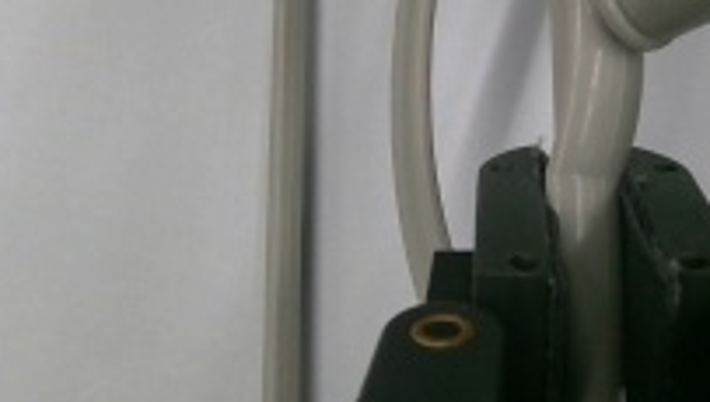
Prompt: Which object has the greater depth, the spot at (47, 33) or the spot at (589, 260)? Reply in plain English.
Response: It's the spot at (47, 33).

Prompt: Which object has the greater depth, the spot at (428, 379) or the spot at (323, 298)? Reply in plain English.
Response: It's the spot at (323, 298).

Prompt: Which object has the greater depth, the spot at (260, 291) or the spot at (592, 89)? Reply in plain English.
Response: It's the spot at (260, 291).

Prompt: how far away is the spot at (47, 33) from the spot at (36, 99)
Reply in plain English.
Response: They're about 1.7 cm apart.

